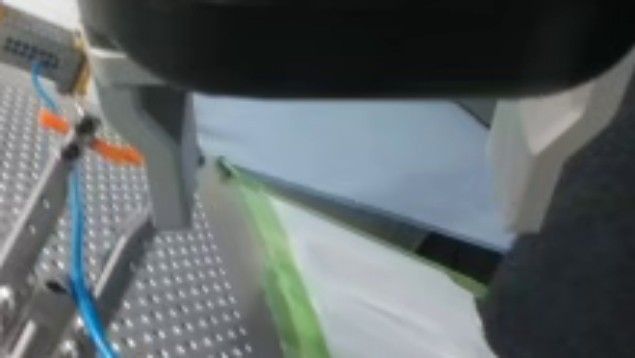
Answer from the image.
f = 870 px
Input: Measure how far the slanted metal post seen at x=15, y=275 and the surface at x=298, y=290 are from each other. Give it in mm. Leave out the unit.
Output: 467
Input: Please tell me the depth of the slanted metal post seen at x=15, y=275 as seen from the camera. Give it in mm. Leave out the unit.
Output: 206
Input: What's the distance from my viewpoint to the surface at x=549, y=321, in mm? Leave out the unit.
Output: 862
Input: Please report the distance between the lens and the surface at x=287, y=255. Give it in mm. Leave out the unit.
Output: 722
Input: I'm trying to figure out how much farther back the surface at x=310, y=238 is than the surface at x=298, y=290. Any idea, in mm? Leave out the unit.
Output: 147
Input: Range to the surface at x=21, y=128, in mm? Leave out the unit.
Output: 675
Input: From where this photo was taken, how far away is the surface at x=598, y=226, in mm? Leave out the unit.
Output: 854
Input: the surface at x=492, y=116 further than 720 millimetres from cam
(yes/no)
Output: Yes.
